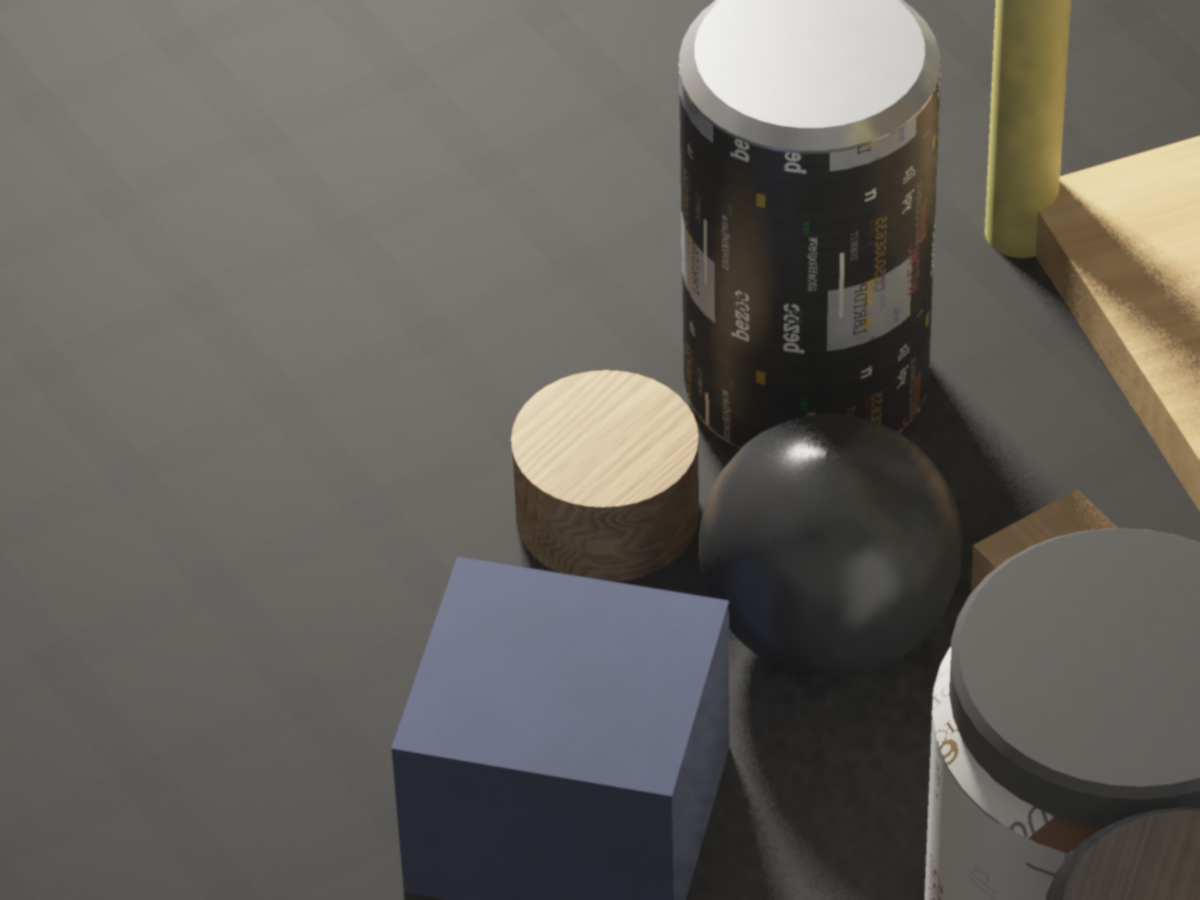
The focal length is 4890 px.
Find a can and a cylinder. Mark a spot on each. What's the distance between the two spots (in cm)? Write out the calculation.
Can: pixel (807, 211), depth ≈ 122.6 cm
Cylinder: pixel (606, 475), depth ≈ 125.9 cm
Difference across the image ≈ 8.3 cm
Depth difference = 125.9 − 122.6 = 3.3 cm
Total distance = √(difference across the image² + depth difference²) = √(8.3² + 3.3²) = 8.9 cm
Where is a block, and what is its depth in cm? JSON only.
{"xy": [561, 739], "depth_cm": 116.5}
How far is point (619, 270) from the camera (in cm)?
135.1
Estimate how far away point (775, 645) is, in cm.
121.7
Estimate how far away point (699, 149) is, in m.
1.232
